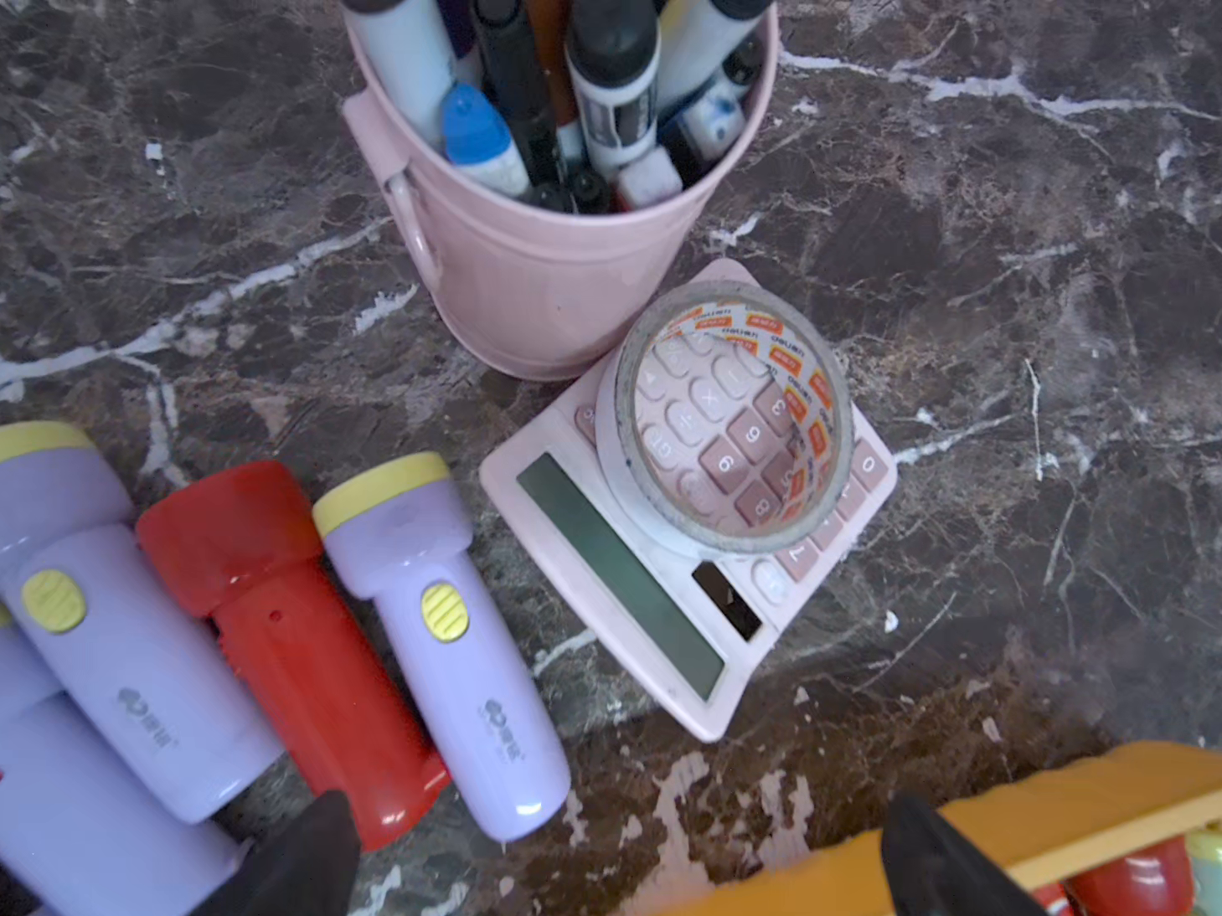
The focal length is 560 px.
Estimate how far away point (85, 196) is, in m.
0.20
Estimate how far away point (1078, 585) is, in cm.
26.9
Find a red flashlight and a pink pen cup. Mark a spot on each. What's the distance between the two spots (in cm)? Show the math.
Red flashlight: at (229, 538), depth ≈ 16.8 cm
Pink pen cup: at (543, 280), depth ≈ 14.3 cm
Difference in the image plane ≈ 11.5 cm
Depth difference = 16.8 - 14.3 = 2.5 cm
Total distance = √(difference in the image plane² + depth difference²) = √(11.5² + 2.5²) = 11.8 cm
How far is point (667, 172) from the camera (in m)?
0.12
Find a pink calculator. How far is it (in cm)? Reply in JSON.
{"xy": [688, 609], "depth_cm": 20.2}
